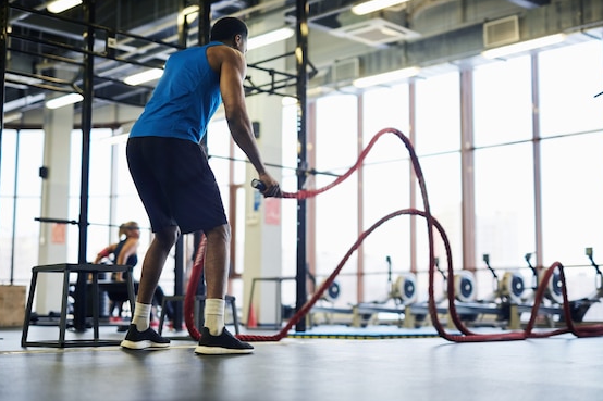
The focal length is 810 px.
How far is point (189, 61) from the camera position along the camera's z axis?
3.56m

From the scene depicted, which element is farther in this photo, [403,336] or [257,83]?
[257,83]

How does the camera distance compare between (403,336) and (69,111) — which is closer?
(403,336)

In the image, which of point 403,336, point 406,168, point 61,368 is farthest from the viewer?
point 406,168

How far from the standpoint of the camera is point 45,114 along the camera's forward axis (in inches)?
631

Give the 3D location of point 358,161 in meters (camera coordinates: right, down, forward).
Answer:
(0.35, -0.24, 4.95)

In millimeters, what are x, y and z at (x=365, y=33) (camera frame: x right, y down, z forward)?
(917, -2413, 11625)

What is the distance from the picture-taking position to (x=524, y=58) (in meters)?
13.2

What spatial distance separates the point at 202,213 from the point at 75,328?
3779 millimetres

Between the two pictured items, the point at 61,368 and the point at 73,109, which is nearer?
the point at 61,368

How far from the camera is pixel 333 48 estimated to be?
13.7 metres

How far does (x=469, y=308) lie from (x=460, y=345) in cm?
677

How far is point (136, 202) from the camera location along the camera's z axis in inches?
679

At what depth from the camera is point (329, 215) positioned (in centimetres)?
1602

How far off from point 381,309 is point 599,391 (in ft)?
32.7

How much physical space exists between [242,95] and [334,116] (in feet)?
41.7

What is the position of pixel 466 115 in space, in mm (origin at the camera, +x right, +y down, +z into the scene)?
(2835, -1460, 13904)

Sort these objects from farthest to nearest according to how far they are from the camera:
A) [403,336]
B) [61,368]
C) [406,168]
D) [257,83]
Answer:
[406,168] > [257,83] > [403,336] > [61,368]

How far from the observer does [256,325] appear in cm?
1137

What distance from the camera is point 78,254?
246 inches

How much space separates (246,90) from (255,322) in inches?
190

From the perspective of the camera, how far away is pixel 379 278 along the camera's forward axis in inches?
605

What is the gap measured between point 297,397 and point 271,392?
0.10 meters
